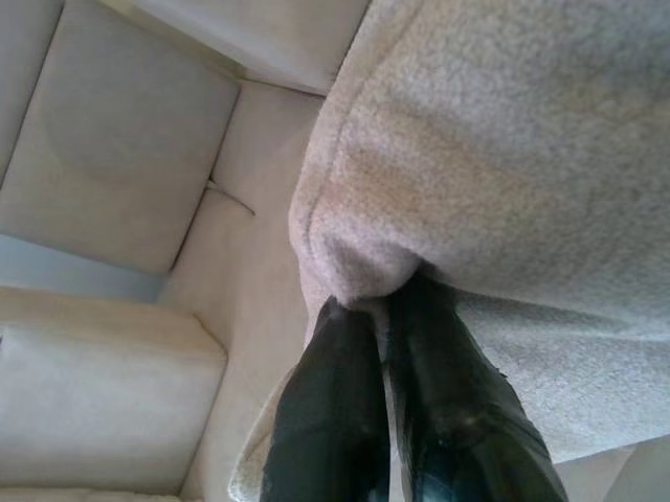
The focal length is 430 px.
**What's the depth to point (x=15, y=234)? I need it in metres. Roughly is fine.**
0.93 m.

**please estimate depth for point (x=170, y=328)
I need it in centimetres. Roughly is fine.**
Looks like 91 cm.

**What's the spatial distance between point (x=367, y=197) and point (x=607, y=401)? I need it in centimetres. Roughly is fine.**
About 8 cm, straight-line.

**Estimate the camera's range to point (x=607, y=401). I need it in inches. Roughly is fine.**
It's 4 in away.

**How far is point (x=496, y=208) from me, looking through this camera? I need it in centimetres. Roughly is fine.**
That's 6 cm.

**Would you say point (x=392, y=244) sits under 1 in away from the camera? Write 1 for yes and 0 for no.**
0

